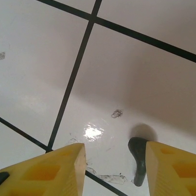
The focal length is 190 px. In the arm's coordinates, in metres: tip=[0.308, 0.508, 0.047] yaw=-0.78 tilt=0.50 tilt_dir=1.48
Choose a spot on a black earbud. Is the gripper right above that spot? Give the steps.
Black earbud: at (138, 159)
Spot straight below the gripper: (130, 132)
Offset right in the picture ≈ 0.007 m
Offset up in the picture ≈ -0.014 m
Picture right, in the arm's axes = (cos(yaw), sin(yaw)) = (cos(-0.78), sin(-0.78)) = (0.711, -0.703)
Picture up, in the arm's axes = (-sin(yaw), cos(yaw)) = (0.703, 0.711)
Move = offset right * picture right + offset up * picture up = 0.007 * (0.711, -0.703) + (-0.014) * (0.703, 0.711) = (-0.005, -0.015) m
Target = tip + move = (0.308, 0.508) + (-0.005, -0.015) = (0.303, 0.493) m
Distance to move = sqrt((-0.005)^2 + (-0.015)^2) = 0.016 m
Lined up (within 0.02 m)? 0.016 < 0.02, so yes
